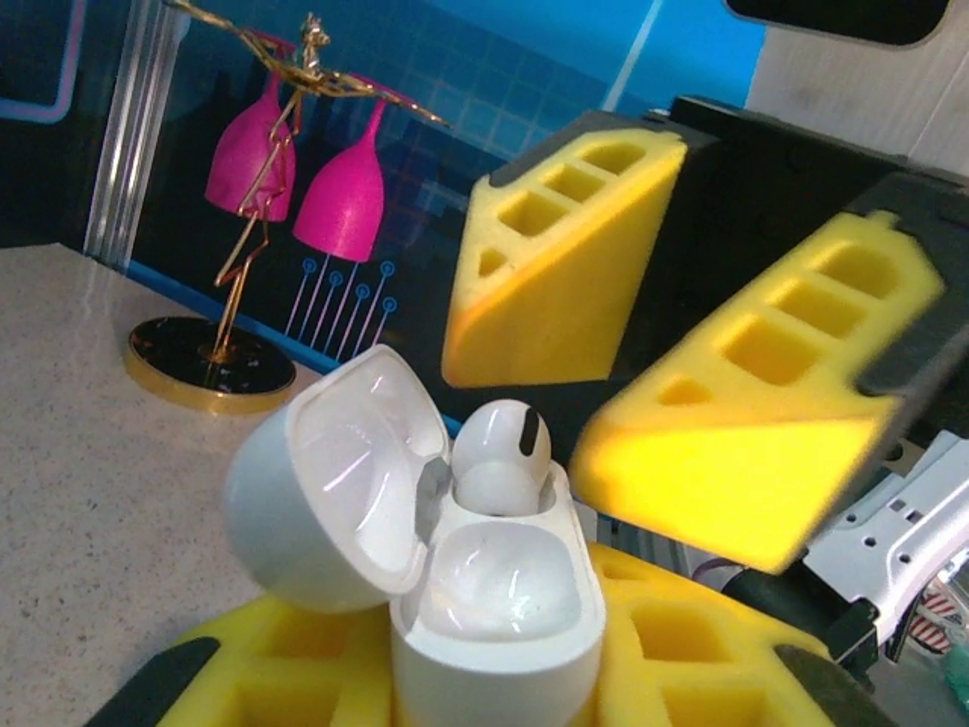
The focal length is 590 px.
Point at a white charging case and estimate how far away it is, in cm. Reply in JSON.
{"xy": [348, 521], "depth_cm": 5.4}
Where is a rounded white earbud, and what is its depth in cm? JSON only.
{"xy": [503, 446], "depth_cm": 8.4}
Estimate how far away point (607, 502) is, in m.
0.079
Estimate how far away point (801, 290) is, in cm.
8.7
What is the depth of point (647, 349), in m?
0.156
